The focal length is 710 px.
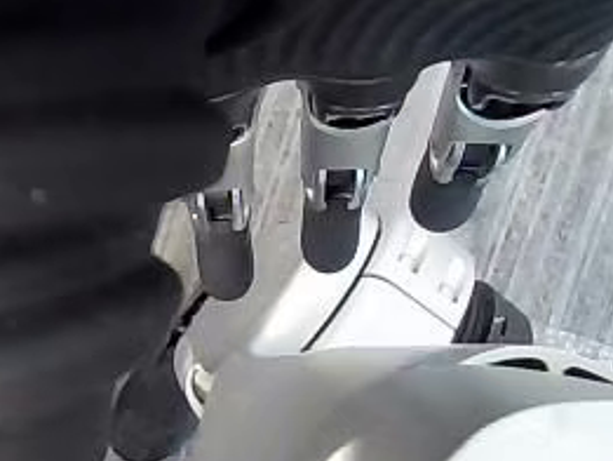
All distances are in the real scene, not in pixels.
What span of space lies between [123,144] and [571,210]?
59.5cm

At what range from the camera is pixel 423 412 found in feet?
0.357

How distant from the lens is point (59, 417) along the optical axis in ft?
0.168

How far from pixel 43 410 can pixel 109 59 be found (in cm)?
2.6

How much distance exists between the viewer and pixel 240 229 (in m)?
0.197

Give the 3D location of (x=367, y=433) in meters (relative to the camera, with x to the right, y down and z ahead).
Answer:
(0.010, 0.031, 0.111)

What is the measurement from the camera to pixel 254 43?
78 mm

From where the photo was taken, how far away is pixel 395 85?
0.491 ft

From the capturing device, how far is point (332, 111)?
0.158 metres

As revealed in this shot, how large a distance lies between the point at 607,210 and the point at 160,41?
607mm

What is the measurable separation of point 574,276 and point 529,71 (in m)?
0.510

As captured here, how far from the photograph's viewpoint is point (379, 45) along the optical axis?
102 millimetres

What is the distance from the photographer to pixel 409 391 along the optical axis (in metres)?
0.117

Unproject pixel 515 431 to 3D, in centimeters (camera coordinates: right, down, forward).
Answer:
(2.6, 2.6, 9.6)

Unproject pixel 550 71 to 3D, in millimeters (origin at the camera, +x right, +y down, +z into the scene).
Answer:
(36, -23, 128)

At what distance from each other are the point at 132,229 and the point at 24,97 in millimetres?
13

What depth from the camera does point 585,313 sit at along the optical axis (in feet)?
1.979
